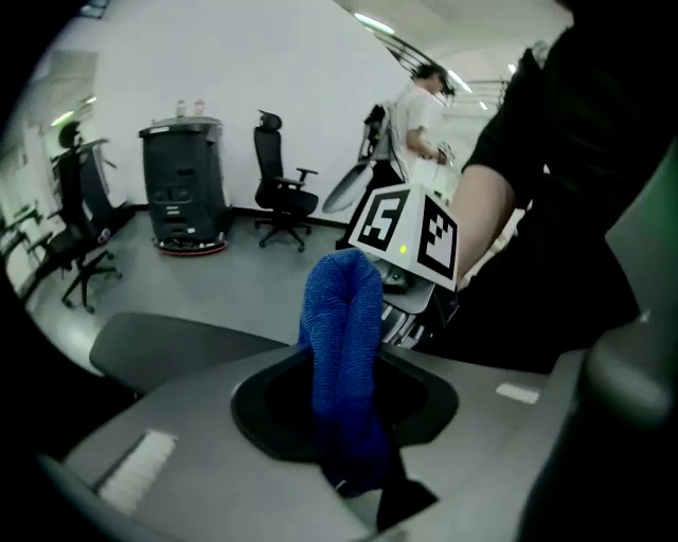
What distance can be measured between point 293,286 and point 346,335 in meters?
1.20

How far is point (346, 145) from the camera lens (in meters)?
1.50

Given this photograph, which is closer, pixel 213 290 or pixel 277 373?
pixel 277 373

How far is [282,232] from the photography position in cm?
169.4

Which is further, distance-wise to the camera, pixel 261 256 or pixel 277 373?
pixel 261 256

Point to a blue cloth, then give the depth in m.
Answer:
[344, 360], 0.077 m

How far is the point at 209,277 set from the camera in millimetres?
997

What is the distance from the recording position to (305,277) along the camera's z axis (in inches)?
51.89

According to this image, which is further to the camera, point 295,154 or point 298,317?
point 295,154

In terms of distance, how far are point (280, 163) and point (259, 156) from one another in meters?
0.37

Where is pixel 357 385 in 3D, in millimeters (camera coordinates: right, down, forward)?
(9, 62, 71)

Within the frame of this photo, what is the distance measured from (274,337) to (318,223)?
1.53 meters

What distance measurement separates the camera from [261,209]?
68.44 inches

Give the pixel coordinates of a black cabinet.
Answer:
(183, 186)

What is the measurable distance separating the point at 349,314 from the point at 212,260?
58.04 inches

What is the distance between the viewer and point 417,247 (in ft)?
0.32

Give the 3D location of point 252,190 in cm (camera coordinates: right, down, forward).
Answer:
(-99.3, -85.8, 156.6)

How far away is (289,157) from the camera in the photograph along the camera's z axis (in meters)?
1.44

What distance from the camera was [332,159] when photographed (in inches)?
61.75
